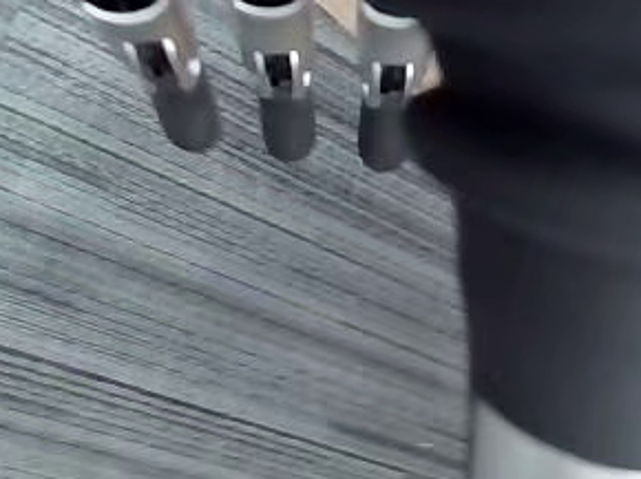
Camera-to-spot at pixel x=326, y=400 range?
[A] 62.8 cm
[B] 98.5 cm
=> A
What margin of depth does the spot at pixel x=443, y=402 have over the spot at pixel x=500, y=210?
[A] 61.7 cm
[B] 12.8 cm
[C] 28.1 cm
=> A
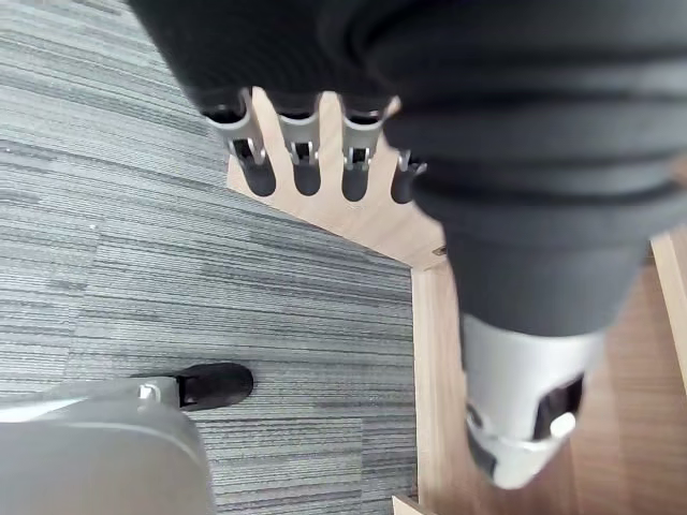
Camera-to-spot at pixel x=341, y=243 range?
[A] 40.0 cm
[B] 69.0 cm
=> B
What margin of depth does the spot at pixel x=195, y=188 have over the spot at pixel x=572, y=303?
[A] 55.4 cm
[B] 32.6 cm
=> A
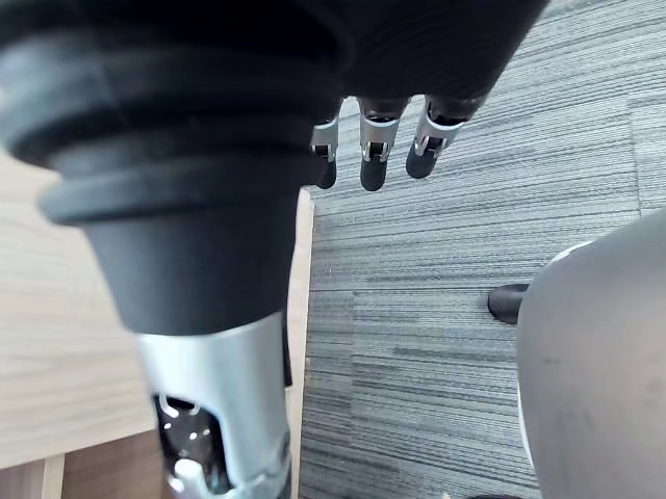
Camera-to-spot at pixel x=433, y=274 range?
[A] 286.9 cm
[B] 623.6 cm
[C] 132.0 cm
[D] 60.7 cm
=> D
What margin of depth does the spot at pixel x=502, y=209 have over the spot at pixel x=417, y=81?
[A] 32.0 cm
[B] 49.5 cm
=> B
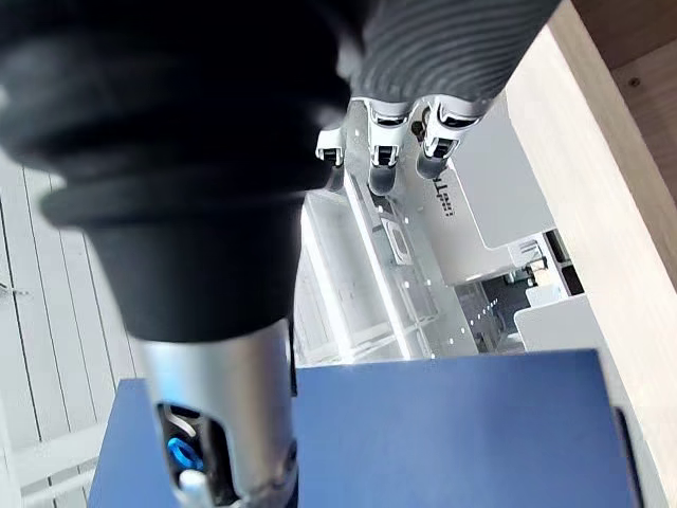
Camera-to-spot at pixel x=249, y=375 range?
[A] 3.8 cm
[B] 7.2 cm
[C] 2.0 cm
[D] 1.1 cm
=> B
